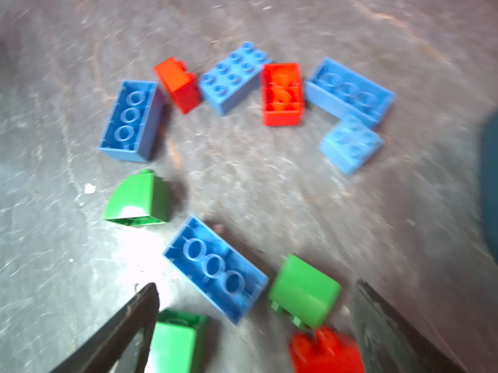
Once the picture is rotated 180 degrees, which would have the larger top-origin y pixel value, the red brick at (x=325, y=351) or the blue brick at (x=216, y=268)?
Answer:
The blue brick.
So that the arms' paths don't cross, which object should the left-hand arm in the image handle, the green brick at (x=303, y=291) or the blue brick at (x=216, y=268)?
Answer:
The blue brick.
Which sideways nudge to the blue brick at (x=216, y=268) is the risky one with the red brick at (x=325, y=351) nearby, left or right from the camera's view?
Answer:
Right.
